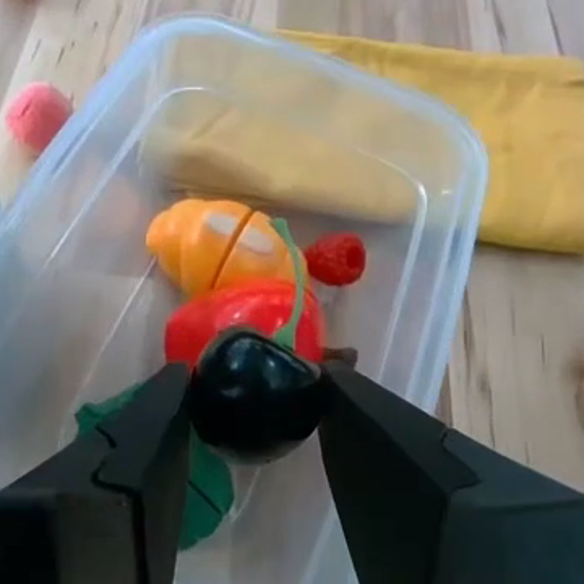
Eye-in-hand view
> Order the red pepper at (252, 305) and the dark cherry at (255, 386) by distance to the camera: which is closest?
the dark cherry
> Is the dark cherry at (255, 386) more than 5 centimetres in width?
no
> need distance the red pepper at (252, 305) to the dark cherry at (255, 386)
3.2 inches
